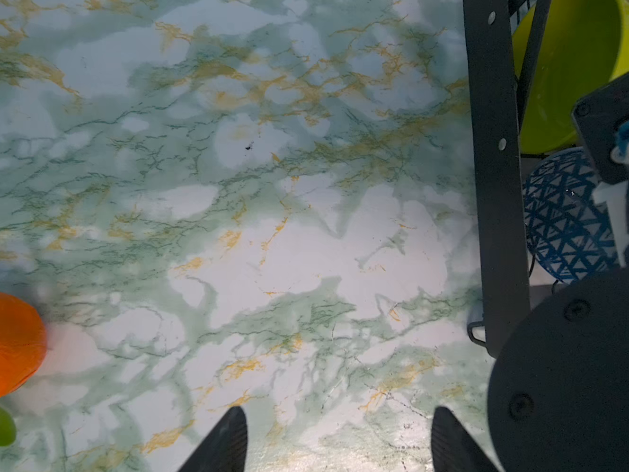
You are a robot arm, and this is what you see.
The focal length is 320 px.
**Which ways, and how much each, should the gripper shift so its fingertips land on the lime-green bowl located at <597, 31>?**
Right by 18.4 cm, then up by 11.3 cm, then forward by 19.7 cm

**fingers to the blue geometric bowl located at <556, 210> how far**
24.1 cm

